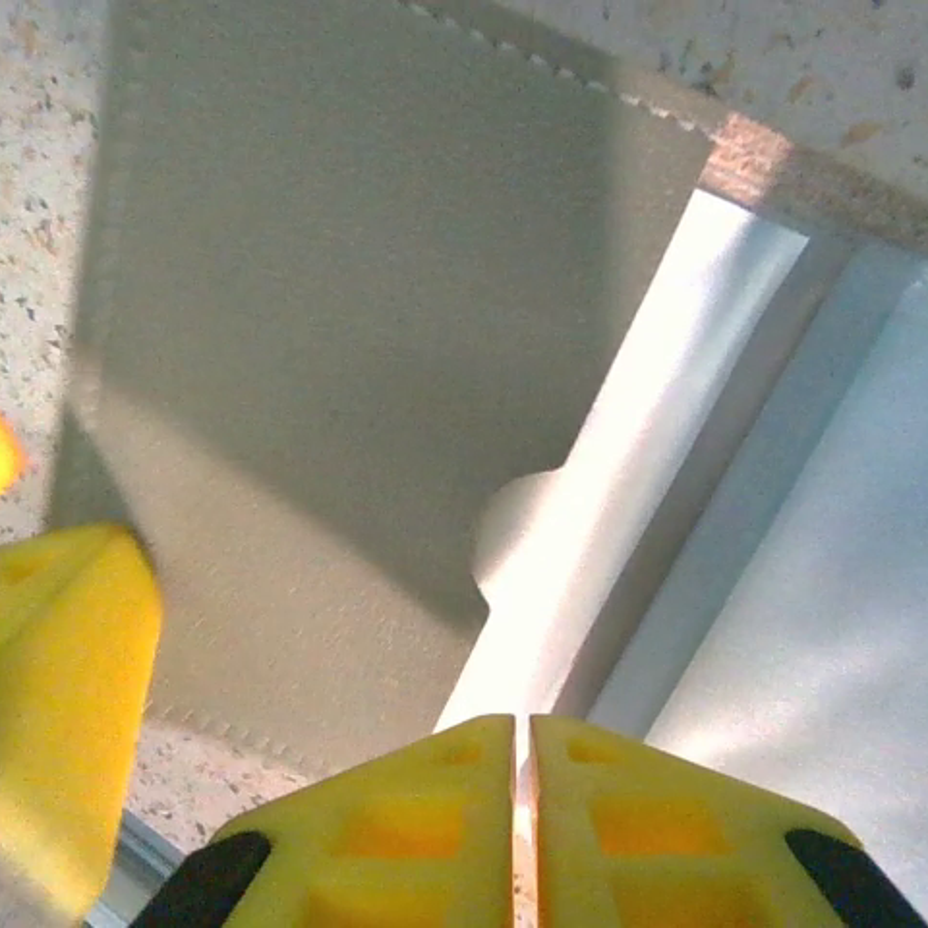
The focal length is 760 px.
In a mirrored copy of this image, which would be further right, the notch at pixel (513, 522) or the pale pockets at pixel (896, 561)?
the notch

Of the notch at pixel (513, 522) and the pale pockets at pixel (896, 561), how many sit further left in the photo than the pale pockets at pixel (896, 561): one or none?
one

